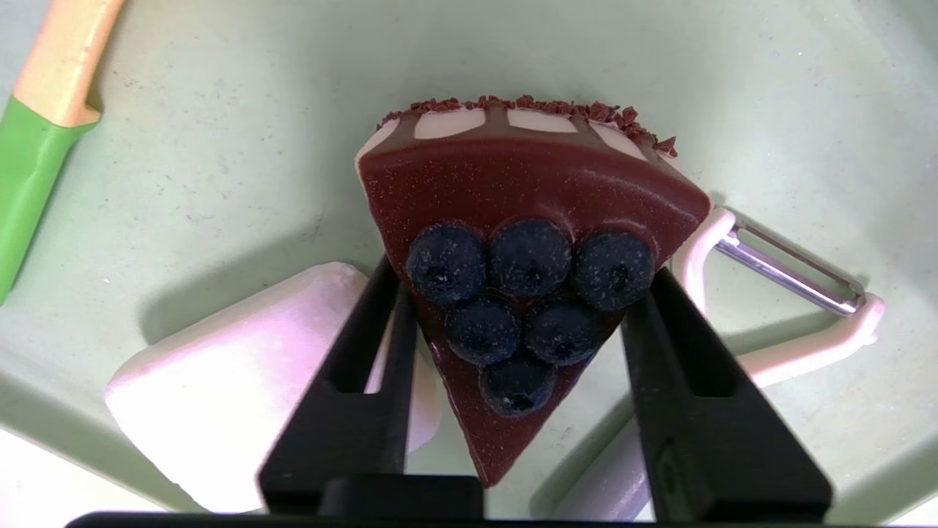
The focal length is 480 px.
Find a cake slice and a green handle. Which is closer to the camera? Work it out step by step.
Cake slice: at (536, 204), depth: about 9.4 cm
Green handle: at (37, 141), depth: about 11.8 cm
Comparison: 9.4 < 11.8
Closer to the camera: cake slice
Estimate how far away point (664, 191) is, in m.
0.09
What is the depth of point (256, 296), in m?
0.14
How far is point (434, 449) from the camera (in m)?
0.17
